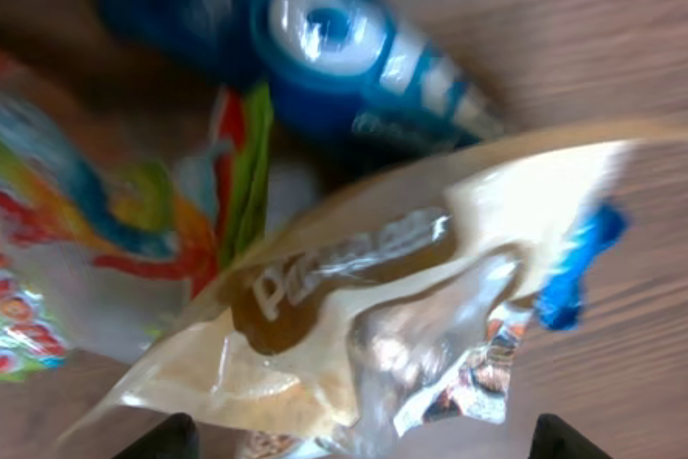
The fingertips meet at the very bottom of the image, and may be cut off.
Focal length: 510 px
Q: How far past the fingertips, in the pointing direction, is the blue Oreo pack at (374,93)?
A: 67 millimetres.
